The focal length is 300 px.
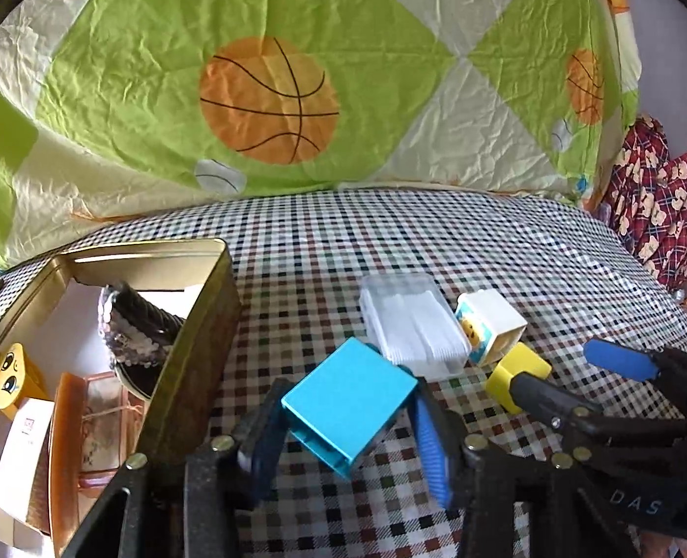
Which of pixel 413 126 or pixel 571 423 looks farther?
pixel 413 126

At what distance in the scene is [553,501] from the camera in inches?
1.71

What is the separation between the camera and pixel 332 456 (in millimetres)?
94

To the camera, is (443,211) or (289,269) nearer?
(289,269)

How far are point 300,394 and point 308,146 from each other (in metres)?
0.306

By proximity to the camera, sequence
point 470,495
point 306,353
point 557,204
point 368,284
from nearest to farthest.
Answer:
point 470,495 < point 306,353 < point 368,284 < point 557,204

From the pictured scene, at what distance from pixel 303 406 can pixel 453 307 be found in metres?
0.164

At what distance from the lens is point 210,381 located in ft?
0.472

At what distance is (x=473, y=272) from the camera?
10.16 inches

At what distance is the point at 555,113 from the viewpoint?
0.363 m

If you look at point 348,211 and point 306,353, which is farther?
point 348,211

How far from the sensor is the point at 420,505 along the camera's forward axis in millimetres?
105

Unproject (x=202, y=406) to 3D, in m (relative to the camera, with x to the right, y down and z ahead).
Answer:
(-0.072, 0.063, 0.130)

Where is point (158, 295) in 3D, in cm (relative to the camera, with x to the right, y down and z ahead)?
(-14.7, 1.0, 20.7)

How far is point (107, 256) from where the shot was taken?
19.1cm

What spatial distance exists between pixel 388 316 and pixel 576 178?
552mm

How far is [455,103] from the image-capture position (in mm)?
334

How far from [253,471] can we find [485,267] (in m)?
0.265

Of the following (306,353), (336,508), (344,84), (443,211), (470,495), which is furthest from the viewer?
(443,211)

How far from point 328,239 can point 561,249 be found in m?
0.303

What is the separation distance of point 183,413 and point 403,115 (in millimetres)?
376

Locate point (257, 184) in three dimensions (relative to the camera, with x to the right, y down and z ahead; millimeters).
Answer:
(-108, -121, 357)

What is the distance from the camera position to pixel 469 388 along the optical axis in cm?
16.0
